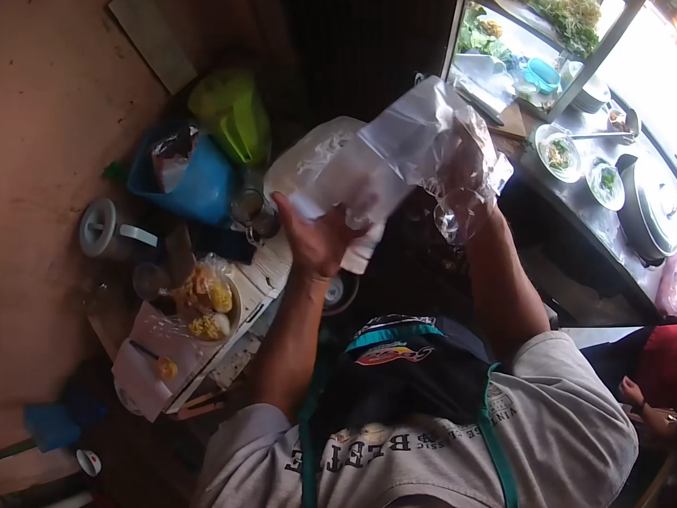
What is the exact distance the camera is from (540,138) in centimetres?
59.3

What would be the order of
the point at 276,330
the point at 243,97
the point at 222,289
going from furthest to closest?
the point at 222,289, the point at 243,97, the point at 276,330

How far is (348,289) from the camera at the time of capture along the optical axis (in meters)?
1.294

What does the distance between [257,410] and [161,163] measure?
1.563ft

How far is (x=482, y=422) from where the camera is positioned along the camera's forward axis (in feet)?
0.676

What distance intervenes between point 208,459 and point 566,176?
3.239 ft

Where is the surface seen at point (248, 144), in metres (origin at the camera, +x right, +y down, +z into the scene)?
(-0.187, -0.225, 0.555)

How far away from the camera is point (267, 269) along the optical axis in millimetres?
657

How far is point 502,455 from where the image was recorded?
0.162 metres

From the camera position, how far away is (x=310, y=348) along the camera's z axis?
1.430 feet

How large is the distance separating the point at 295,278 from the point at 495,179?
0.304 m

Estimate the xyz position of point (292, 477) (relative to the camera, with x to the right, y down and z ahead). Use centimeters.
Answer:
(-3.9, 19.9, 20.1)

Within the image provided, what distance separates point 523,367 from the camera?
0.889ft

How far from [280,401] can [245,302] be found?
306 mm

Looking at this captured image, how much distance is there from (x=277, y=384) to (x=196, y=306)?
269 millimetres

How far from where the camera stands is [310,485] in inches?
7.51

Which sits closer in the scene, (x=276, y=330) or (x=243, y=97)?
(x=276, y=330)

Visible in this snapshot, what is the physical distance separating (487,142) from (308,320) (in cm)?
35.0

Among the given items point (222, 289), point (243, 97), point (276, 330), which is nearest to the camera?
point (276, 330)

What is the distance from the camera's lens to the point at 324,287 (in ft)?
1.445

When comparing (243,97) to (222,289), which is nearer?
(243,97)

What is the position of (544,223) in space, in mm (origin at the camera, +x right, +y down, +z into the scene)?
(640, -82, 743)
